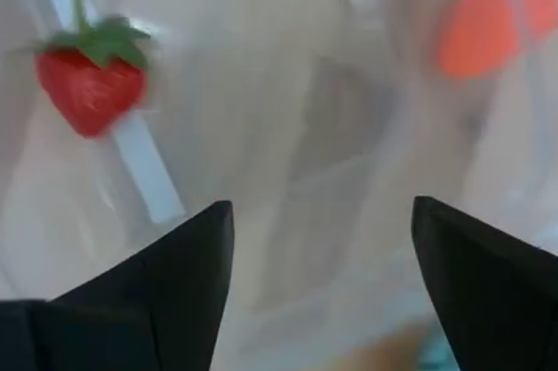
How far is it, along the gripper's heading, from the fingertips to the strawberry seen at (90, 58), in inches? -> Approximately 1.1 in
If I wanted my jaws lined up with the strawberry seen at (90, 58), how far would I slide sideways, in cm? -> 6.5 cm to the left
